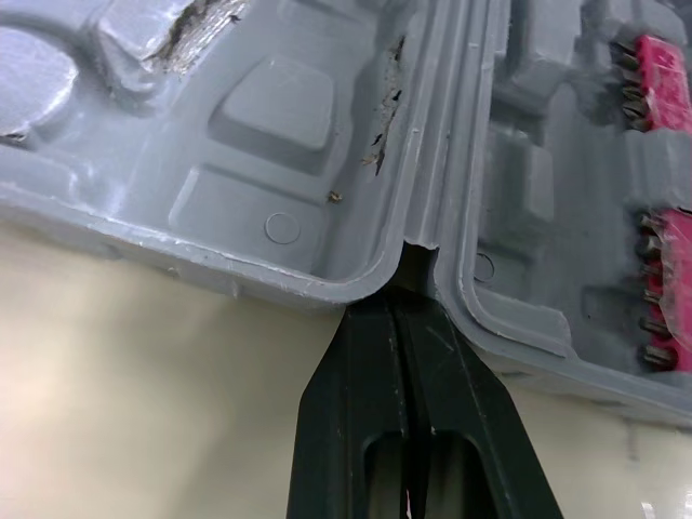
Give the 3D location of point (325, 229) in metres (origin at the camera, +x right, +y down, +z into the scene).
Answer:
(-0.005, -0.008, 0.102)

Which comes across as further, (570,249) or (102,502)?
(570,249)

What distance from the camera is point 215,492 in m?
0.082

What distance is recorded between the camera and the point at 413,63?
0.345 feet

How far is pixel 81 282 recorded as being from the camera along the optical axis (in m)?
0.088

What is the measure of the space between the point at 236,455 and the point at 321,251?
0.151 feet

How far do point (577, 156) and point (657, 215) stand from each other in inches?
1.12

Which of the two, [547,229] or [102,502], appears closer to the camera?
[102,502]

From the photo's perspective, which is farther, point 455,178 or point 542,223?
point 542,223

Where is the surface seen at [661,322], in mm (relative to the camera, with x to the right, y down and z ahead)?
(80, 15, 108)

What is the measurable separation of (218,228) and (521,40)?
0.338 ft

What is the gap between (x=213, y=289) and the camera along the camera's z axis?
0.090 m

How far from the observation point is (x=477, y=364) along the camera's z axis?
6.6cm

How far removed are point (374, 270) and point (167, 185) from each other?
0.174 feet

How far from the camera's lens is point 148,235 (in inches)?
2.97

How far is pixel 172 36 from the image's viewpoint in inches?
3.99

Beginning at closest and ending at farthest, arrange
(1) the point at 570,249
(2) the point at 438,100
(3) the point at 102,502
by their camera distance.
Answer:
1. (3) the point at 102,502
2. (2) the point at 438,100
3. (1) the point at 570,249

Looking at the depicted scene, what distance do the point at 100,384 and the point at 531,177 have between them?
0.368ft

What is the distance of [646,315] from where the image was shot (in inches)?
4.42

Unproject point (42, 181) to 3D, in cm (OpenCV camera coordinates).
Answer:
(-5.4, -1.4, 7.6)

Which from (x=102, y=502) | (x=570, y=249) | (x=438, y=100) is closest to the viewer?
(x=102, y=502)

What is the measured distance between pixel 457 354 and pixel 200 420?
53mm

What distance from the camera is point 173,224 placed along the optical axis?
3.70 inches
